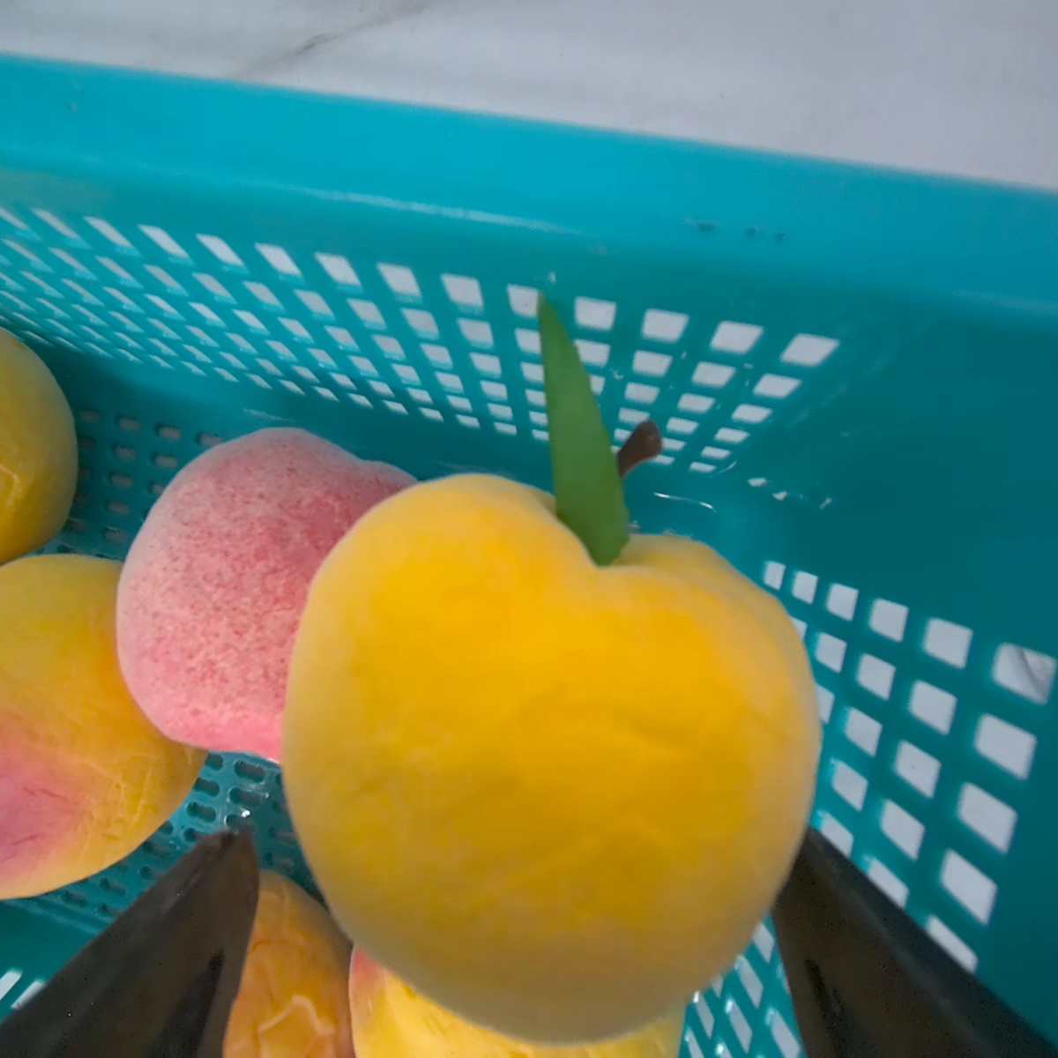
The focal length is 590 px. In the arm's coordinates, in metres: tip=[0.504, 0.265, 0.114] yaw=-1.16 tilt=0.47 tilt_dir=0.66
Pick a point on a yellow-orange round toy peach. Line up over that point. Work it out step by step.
Yellow-orange round toy peach: at (544, 751)
Where the gripper would land: (511, 867)
Error right in the image ≈ 0.006 m
Error up in the image ≈ 0.027 m
Image right, in the arm's axes = (cos(yaw), sin(yaw)) = (cos(-1.16), sin(-1.16)) = (0.399, -0.917)
Image up, in the arm's axes = (-sin(yaw), cos(yaw)) = (0.917, 0.399)
Move = error right × image right + error up × image up = 0.006 × (0.399, -0.917) + 0.027 × (0.917, 0.399) = (0.027, 0.005) m
Goal = tip + move = (0.504, 0.265) + (0.027, 0.005) = (0.531, 0.270) m
Distance to move = √(0.027² + 0.005²) = 0.027 m
Already lined up (within 0.02 m)? 0.027 ≥ 0.02, so no
